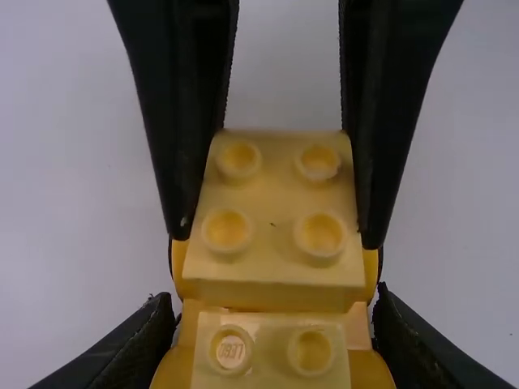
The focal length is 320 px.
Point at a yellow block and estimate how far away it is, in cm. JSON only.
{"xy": [274, 246], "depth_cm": 6.3}
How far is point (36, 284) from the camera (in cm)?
11.5
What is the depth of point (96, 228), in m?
0.13
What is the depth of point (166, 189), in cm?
6.1
